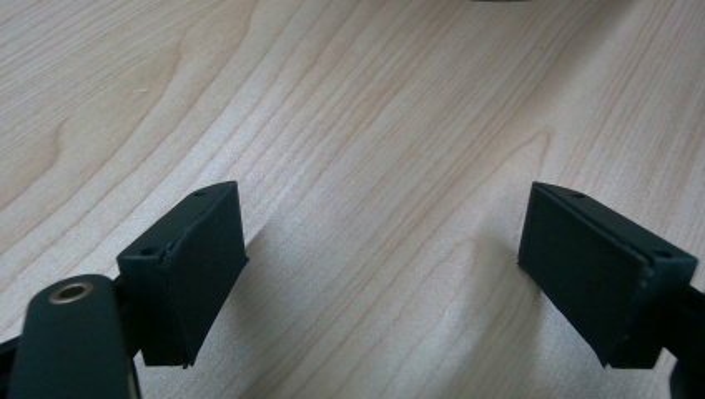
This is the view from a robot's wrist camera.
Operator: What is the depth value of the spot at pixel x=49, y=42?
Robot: 14.1 centimeters
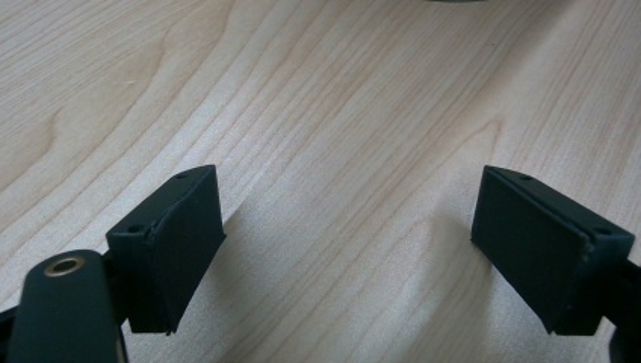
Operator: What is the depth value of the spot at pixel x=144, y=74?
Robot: 13.2 centimeters
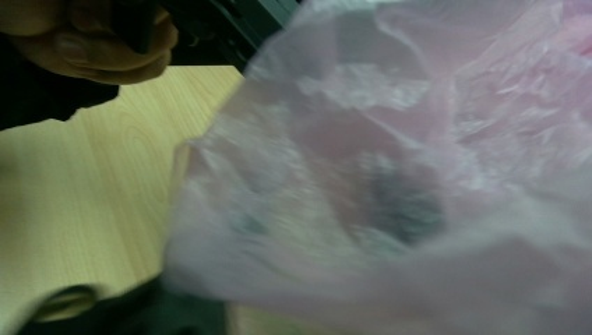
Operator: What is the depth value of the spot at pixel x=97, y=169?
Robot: 30.6 centimeters
